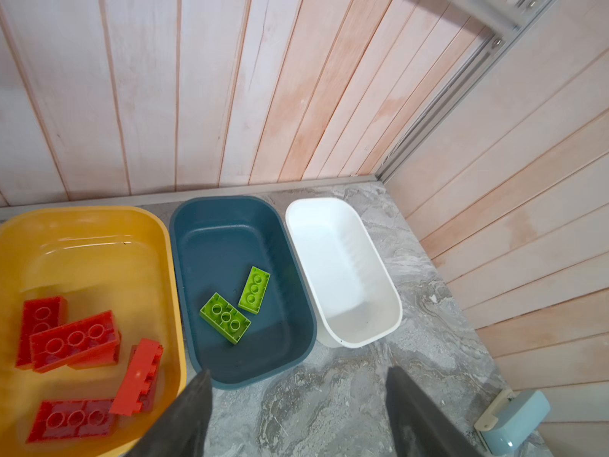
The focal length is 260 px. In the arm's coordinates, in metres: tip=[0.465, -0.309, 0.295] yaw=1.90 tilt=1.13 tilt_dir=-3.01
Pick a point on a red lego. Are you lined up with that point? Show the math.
Red lego: at (142, 368)
Spot straight below the gripper: (208, 413)
Gap right in the image ≈ -0.076 m
Gap up in the image ≈ 0.031 m
Image right, in the arm's axes = (cos(yaw), sin(yaw)) = (cos(1.90), sin(1.90)) = (-0.323, 0.946)
Image up, in the arm's axes = (-sin(yaw), cos(yaw)) = (-0.946, -0.323)
Move = gap right × image right + gap up × image up = -0.076 × (-0.323, 0.946) + 0.031 × (-0.946, -0.323) = (-0.005, -0.082) m
Target = tip + move = (0.465, -0.309) + (-0.005, -0.082) = (0.460, -0.391) m
Distance to move = √((-0.005)² + (-0.082)²) = 0.082 m
Lined up (within 0.02 m)? 0.082 ≥ 0.02, so no
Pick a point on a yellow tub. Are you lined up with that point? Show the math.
Yellow tub: at (94, 254)
Spot straight below the gripper: (208, 413)
Gap right in the image ≈ -0.176 m
Gap up in the image ≈ 0.159 m
Image right, in the arm's axes = (cos(yaw), sin(yaw)) = (cos(1.90), sin(1.90)) = (-0.323, 0.946)
Image up, in the arm's axes = (-sin(yaw), cos(yaw)) = (-0.946, -0.323)
Move = gap right × image right + gap up × image up = -0.176 × (-0.323, 0.946) + 0.159 × (-0.946, -0.323) = (-0.094, -0.218) m
Target = tip + move = (0.465, -0.309) + (-0.094, -0.218) = (0.371, -0.527) m
Distance to move = √((-0.094)² + (-0.218)²) = 0.237 m
Lined up (within 0.02 m)? 0.237 ≥ 0.02, so no
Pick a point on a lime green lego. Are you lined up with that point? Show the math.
Lime green lego: at (226, 319)
Spot straight below the gripper: (208, 413)
Gap right in the image ≈ 0.003 m
Gap up in the image ≈ 0.101 m
Image right, in the arm's axes = (cos(yaw), sin(yaw)) = (cos(1.90), sin(1.90)) = (-0.323, 0.946)
Image up, in the arm's axes = (-sin(yaw), cos(yaw)) = (-0.946, -0.323)
Move = gap right × image right + gap up × image up = 0.003 × (-0.323, 0.946) + 0.101 × (-0.946, -0.323) = (-0.097, -0.030) m
Target = tip + move = (0.465, -0.309) + (-0.097, -0.030) = (0.368, -0.339) m
Distance to move = √((-0.097)² + (-0.030)²) = 0.102 m
Lined up (within 0.02 m)? 0.102 ≥ 0.02, so no
